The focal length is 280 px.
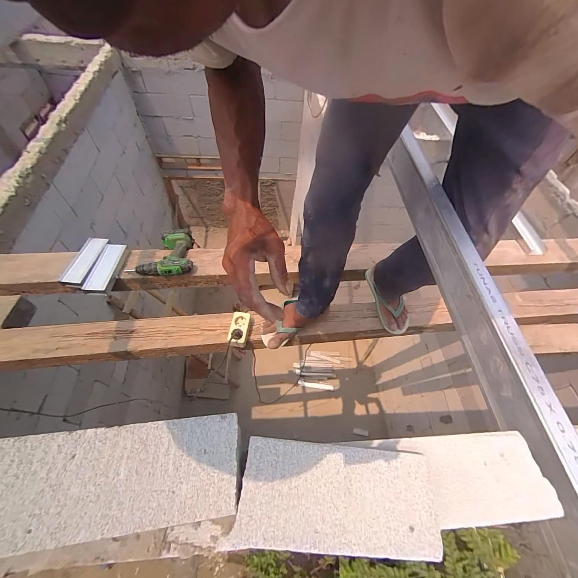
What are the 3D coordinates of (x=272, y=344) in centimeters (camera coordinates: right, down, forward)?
(-5.2, 17.5, 87.5)

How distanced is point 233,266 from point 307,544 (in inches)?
11.02

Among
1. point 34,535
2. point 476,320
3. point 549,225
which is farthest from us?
point 549,225

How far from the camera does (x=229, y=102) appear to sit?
39.0 centimetres

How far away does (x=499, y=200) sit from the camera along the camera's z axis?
0.442 meters

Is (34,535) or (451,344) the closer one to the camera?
(34,535)

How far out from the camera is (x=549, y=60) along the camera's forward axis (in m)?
0.110

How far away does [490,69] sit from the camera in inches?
4.99

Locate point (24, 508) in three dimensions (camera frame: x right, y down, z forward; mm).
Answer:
(-190, 157, 200)

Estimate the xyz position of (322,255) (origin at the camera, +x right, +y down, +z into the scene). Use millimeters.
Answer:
(79, -81, 672)

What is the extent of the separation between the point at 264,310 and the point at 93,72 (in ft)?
7.855

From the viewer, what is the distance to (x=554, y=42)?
10.5cm

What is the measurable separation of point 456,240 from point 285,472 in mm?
406

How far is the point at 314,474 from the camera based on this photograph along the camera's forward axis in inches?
9.46

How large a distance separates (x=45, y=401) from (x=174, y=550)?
1.845 metres

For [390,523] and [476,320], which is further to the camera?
[476,320]

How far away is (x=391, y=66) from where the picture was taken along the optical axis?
196 millimetres

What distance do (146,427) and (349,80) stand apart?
0.336 metres

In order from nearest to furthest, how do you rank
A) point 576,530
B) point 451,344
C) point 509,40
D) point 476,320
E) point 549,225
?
point 509,40 → point 576,530 → point 476,320 → point 549,225 → point 451,344

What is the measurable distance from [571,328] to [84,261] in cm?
179.4

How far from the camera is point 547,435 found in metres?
0.297

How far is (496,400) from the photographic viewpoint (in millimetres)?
363

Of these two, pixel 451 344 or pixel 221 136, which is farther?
pixel 451 344
